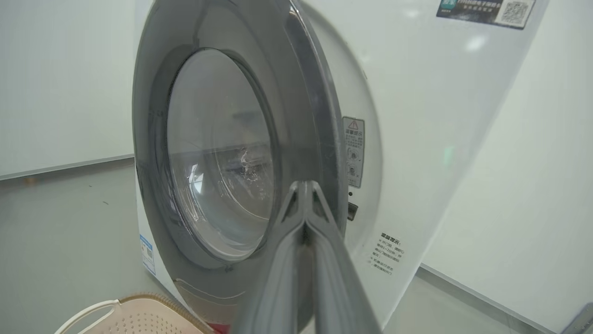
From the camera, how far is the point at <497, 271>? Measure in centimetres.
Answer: ~71.4 cm
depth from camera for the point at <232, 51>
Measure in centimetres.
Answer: ~15.9 cm
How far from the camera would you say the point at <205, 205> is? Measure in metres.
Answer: ~0.278 m
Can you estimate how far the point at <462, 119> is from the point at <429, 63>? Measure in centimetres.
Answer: ~5.6 cm
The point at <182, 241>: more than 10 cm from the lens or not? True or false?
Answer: true
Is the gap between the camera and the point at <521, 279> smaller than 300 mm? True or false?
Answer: false
